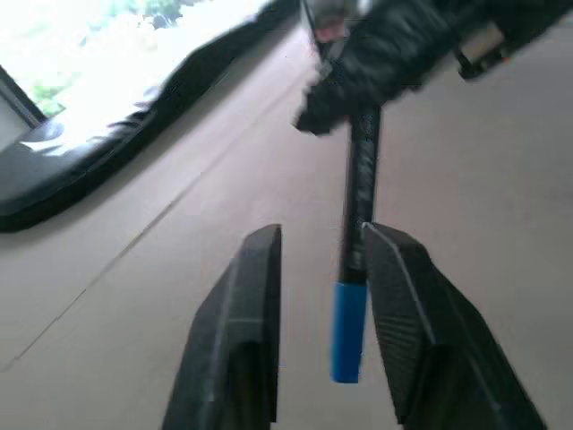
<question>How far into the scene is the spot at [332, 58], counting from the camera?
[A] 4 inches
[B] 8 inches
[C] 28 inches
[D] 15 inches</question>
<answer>A</answer>
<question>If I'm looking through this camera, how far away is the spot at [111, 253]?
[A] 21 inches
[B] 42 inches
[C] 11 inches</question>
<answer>C</answer>
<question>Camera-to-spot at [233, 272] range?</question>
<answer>3 inches</answer>
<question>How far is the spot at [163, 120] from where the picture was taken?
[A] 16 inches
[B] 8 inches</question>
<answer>A</answer>
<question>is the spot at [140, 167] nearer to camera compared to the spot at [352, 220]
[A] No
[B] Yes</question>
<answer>A</answer>
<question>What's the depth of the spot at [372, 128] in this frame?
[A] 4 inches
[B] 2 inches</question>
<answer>A</answer>
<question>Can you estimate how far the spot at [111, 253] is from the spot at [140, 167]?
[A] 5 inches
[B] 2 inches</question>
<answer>A</answer>
